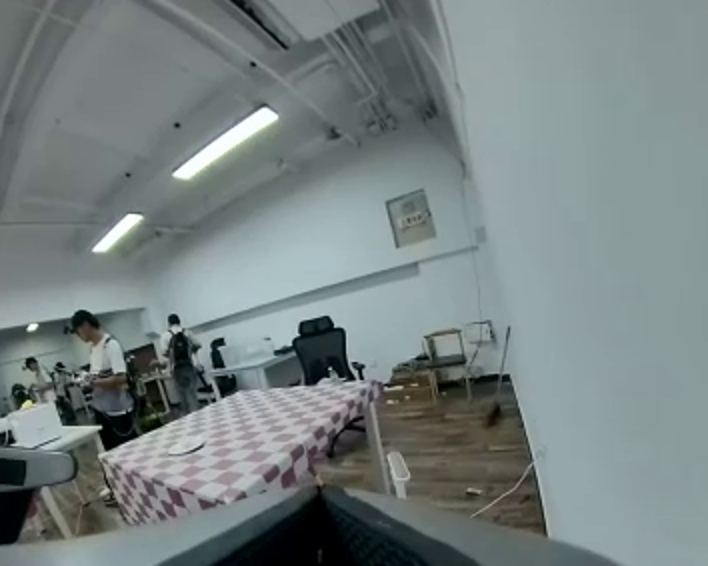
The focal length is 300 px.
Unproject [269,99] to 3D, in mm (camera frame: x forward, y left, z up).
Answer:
(2694, 769, 1792)

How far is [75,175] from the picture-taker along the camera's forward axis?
8.585ft

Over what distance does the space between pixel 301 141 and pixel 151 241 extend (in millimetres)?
3382

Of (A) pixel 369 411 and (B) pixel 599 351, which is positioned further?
(A) pixel 369 411

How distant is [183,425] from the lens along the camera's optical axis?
126.6 centimetres

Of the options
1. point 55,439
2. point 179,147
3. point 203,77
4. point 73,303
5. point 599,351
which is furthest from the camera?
point 73,303

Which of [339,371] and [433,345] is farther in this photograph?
[433,345]

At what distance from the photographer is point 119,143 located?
2.522 metres

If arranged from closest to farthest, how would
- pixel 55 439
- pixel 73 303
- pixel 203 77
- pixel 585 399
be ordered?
pixel 585 399 < pixel 55 439 < pixel 203 77 < pixel 73 303

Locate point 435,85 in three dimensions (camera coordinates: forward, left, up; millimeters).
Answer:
(2640, -765, 1857)

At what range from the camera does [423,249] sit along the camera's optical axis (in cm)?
336.1

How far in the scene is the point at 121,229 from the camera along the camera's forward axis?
3211 millimetres

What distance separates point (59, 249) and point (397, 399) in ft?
18.241

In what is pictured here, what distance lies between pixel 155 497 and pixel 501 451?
1.984 metres

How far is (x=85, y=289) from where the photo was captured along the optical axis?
3900 millimetres

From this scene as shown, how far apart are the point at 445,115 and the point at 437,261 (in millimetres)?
1577

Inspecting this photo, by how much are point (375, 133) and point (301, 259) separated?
177.9 centimetres

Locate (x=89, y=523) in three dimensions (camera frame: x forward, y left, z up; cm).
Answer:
(128.2, 197.2, -170.5)

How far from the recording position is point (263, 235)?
13.458 ft

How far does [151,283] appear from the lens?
16.764 ft

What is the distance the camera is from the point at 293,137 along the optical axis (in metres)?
3.438

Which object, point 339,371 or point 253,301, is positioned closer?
point 339,371

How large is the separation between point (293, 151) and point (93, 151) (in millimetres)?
2202
